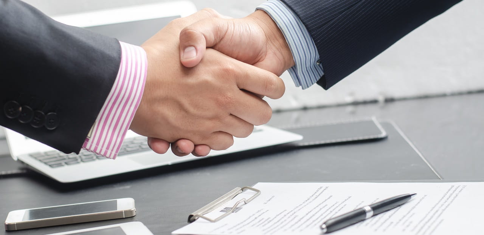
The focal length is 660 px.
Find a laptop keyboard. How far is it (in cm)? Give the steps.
Pixel: (89, 155)
Edge pixels: (29, 155), (147, 144)
Size in pixels = sqrt((147 - 29)^2 + (155 - 144)^2) = 119 px
True size: about 14.8 cm
Distance = focal length * true size / size in pixels = 660 * 14.8 / 119 = 82.1 cm
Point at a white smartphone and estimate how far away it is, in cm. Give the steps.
Pixel: (69, 214)
Edge pixels: (5, 222), (133, 206)
Size in pixels = sqrt((133 - 5)^2 + (222 - 206)^2) = 129 px
True size: about 12.2 cm
Distance = focal length * true size / size in pixels = 660 * 12.2 / 129 = 62.4 cm
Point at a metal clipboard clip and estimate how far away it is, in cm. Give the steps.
Pixel: (221, 203)
Edge pixels: (188, 220), (258, 189)
Size in pixels = sqrt((258 - 188)^2 + (220 - 189)^2) = 77 px
True size: about 6.9 cm
Distance = focal length * true size / size in pixels = 660 * 6.9 / 77 = 59.1 cm
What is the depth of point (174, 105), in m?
0.73
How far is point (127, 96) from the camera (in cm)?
68.5
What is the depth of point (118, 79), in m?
0.67
